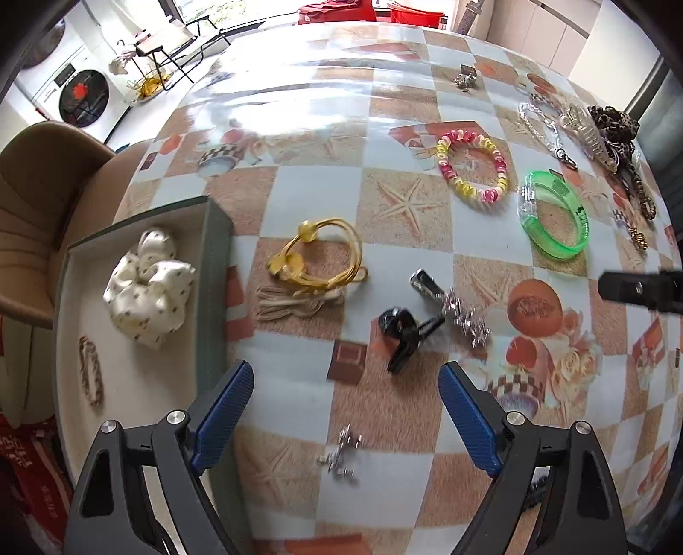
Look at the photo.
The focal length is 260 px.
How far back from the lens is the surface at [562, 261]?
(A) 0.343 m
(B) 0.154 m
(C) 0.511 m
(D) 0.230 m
B
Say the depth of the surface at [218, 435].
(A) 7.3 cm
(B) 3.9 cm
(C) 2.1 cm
A
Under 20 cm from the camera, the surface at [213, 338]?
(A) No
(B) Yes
B
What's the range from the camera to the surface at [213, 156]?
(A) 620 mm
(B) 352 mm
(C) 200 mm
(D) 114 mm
C
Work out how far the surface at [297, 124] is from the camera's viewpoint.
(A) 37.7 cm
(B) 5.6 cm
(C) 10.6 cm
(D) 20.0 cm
D
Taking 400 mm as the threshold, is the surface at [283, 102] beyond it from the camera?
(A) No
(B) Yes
A
